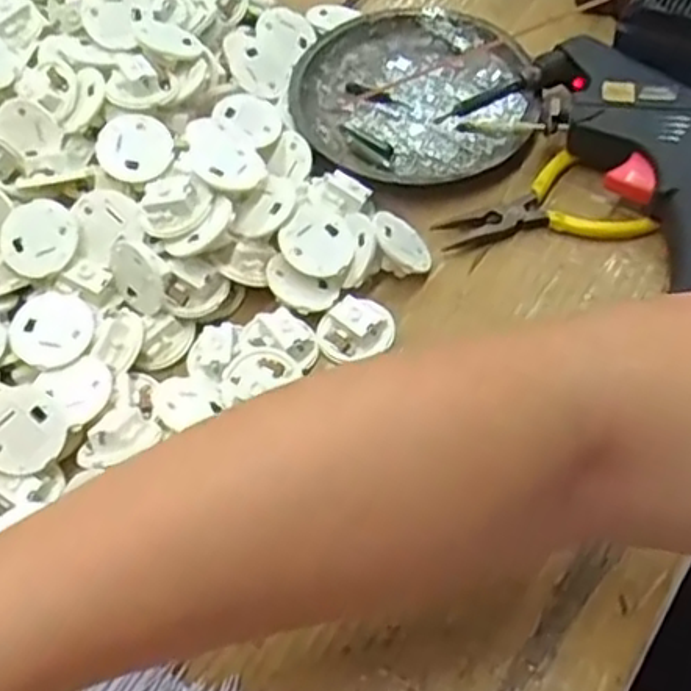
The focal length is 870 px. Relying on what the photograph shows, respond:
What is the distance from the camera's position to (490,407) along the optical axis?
10.39 inches

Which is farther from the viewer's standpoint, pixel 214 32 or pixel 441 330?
pixel 214 32

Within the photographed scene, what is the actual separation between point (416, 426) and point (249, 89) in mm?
306

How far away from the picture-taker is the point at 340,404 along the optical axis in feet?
0.91

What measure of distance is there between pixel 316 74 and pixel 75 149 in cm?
15.3

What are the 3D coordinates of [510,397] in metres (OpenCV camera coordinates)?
(0.050, 0.016, 0.262)

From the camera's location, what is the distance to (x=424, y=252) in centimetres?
46.1

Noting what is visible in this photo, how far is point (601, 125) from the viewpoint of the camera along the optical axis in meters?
0.46

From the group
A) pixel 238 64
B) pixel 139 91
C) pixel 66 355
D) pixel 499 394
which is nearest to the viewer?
pixel 499 394

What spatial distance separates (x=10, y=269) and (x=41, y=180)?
0.05 m

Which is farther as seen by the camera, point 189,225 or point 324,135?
point 324,135

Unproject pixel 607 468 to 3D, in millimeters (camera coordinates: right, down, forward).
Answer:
(79, 37, 261)

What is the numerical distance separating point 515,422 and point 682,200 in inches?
9.06

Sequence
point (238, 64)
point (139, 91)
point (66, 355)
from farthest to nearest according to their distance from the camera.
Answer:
point (238, 64), point (139, 91), point (66, 355)

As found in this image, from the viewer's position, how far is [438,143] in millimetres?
510

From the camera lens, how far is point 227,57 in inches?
20.91

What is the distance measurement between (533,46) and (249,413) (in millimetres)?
367

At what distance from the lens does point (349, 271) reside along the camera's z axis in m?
0.45

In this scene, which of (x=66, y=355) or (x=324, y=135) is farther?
(x=324, y=135)

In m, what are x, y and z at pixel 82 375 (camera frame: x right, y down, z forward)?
(-0.125, 0.014, 0.418)

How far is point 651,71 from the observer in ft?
1.56

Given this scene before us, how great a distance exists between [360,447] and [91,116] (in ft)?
0.95

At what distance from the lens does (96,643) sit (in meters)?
0.27
